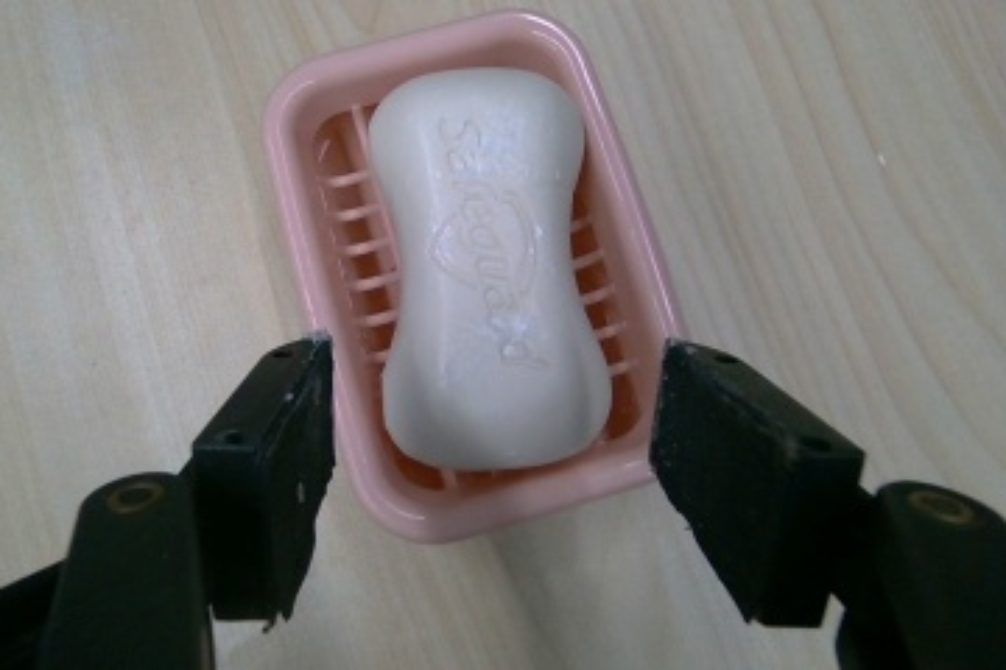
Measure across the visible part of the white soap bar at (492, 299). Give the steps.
True size ≈ 9.0 cm
Endpoints: (480, 67), (502, 466)
Apparent size = sqrt((502 - 480)^2 + (466 - 67)^2) = 400 px
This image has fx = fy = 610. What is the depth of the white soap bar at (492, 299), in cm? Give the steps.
Depth = focal length * true size / apparent size = 610 * 9.0 / 400 = 13.7 cm
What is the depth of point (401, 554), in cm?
16.7
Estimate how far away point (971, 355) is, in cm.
17.7
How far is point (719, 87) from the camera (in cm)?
18.5
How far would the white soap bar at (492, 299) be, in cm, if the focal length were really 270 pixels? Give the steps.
Depth = focal length * true size / apparent size = 270 * 9.0 / 400 = 6.1 cm
